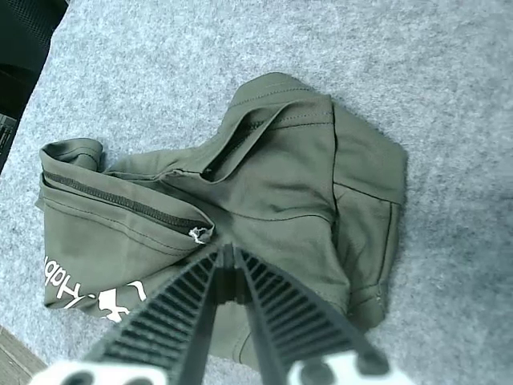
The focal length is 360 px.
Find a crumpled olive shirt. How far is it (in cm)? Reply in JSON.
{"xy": [304, 184], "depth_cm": 23.0}
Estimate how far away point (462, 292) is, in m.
0.198
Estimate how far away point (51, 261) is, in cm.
28.8
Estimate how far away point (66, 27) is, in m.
0.365
